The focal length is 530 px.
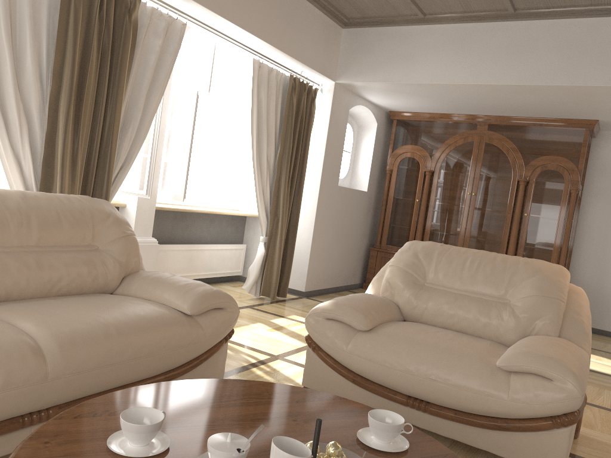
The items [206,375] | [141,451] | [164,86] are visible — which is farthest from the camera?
[164,86]

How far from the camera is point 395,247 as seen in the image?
6672 millimetres

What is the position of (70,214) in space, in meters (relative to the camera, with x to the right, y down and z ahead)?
(-1.12, -0.07, 2.51)

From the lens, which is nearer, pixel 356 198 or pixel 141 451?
pixel 141 451

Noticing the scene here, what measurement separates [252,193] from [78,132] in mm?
2990

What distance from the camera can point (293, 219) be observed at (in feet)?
17.8

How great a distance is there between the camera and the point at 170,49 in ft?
12.5

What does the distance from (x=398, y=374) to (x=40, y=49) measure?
263 centimetres

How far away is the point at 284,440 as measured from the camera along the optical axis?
1116mm

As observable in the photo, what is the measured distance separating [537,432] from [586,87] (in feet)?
10.9

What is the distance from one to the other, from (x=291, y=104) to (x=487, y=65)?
5.97 ft

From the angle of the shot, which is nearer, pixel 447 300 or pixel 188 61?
pixel 447 300

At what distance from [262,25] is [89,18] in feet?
5.25

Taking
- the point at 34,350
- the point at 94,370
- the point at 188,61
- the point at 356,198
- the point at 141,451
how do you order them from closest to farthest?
the point at 141,451 → the point at 34,350 → the point at 94,370 → the point at 188,61 → the point at 356,198

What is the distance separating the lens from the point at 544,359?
7.17 feet

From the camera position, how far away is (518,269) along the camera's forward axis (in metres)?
2.86

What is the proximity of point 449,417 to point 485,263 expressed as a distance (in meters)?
0.95

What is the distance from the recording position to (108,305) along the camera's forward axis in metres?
2.25

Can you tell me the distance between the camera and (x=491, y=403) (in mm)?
2233

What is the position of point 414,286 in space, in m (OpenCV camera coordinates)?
(0.62, 0.33, 3.00)

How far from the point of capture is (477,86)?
490 centimetres

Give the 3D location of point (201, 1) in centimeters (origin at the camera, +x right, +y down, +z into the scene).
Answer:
(-74, -161, 375)
